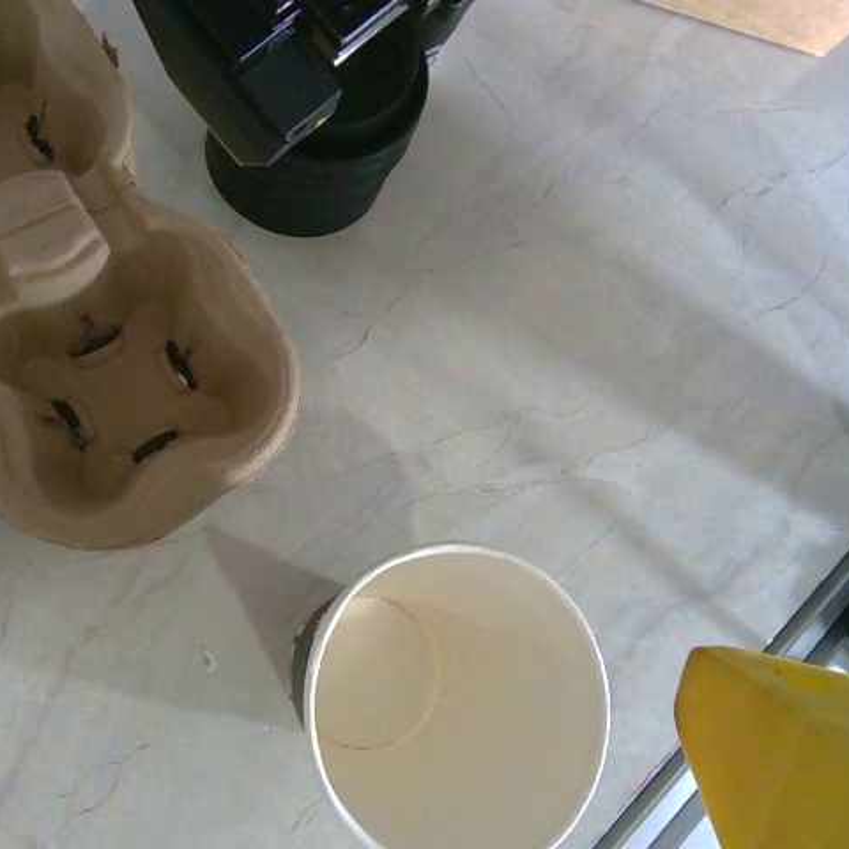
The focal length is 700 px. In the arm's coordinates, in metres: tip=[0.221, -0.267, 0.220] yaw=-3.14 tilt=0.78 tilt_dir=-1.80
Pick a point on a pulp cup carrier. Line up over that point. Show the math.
Pulp cup carrier: at (105, 381)
Spot straight below the gripper: (216, 660)
Error right in the image ~ -0.050 m
Error up in the image ~ 0.103 m
Image right, in the arm's axes = (cos(yaw), sin(yaw)) = (cos(-3.14), sin(-3.14)) = (-1.000, -0.002)
Image up, in the arm's axes = (-sin(yaw), cos(yaw)) = (0.002, -1.000)
Move = error right * image right + error up * image up = -0.050 * (-1.000, -0.002) + 0.103 * (0.002, -1.000) = (0.050, -0.103) m
Target = tip + move = (0.221, -0.267) + (0.050, -0.103) = (0.271, -0.370) m
Distance to move = sqrt(0.050**2 + (-0.103)**2) = 0.114 m
Already lined up (within 0.02 m)? 0.114 >= 0.02, so no
